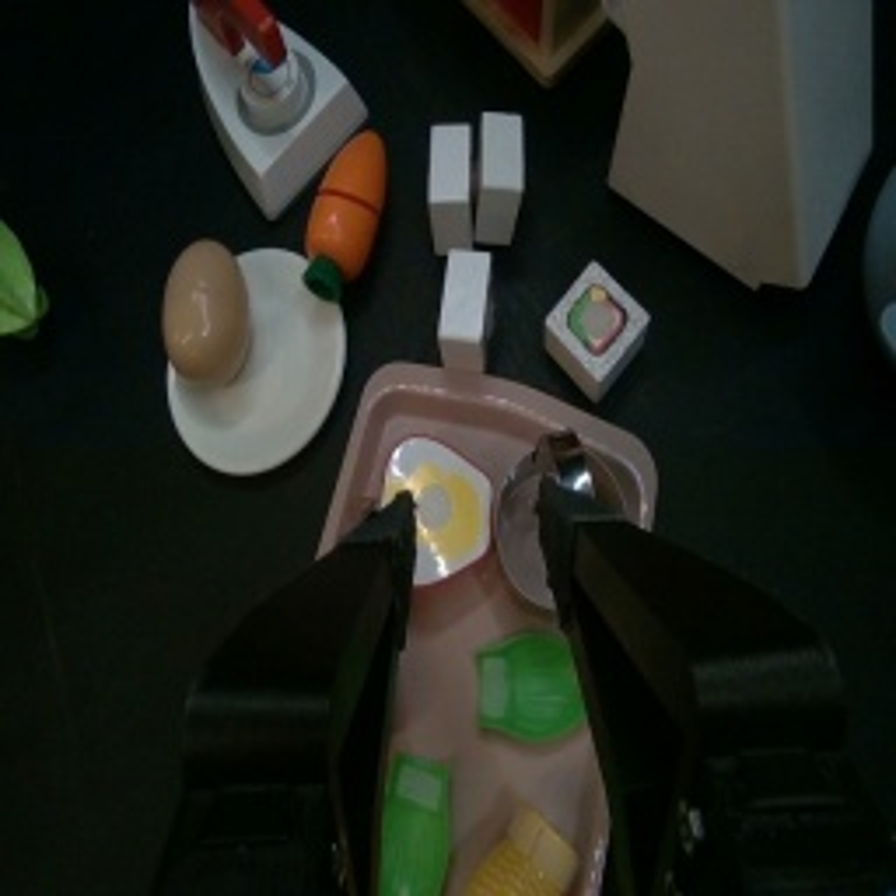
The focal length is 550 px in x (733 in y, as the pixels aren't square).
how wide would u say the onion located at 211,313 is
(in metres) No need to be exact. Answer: ~0.04 metres
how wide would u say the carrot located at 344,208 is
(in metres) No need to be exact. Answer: ~0.03 metres
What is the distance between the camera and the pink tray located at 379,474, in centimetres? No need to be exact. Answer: ~26 centimetres
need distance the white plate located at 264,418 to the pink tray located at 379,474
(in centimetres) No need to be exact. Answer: ~6 centimetres
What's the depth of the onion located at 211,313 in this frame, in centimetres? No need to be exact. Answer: ~24 centimetres
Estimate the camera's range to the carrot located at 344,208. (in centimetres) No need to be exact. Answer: ~26 centimetres
